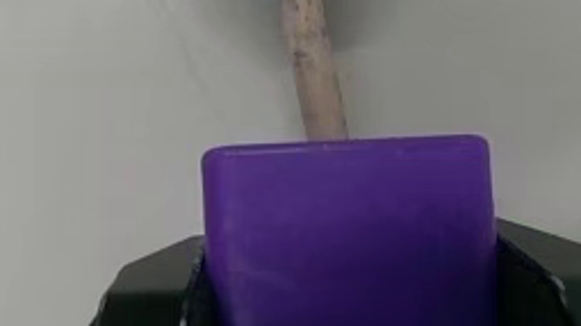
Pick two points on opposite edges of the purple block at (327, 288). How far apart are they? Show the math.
Actual size ≈ 2.6 cm
Edge pixels: (216, 293), (496, 282)
Size in pixels = √((496 - 216)² + (293 - 282)²) = 280 px
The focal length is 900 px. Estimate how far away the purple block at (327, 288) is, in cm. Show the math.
Distance from the camera = focal length · actual size / size in pixels = 900 · 2.6 / 280 = 8.4 cm
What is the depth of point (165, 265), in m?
0.088
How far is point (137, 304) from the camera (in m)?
0.078
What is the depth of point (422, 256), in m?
0.084
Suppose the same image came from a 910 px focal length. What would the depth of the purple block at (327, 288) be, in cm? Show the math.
Distance from the camera = focal length · actual size / size in pixels = 910 · 2.6 / 280 = 8.4 cm
